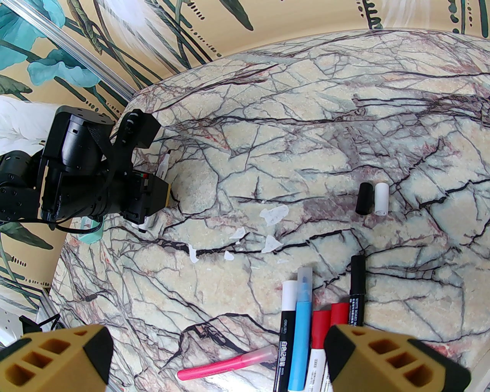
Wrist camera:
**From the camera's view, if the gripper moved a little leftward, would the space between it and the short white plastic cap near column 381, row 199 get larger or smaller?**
Larger

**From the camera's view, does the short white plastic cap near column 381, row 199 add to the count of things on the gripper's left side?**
No

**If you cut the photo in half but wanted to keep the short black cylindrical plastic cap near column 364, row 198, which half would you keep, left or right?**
Right

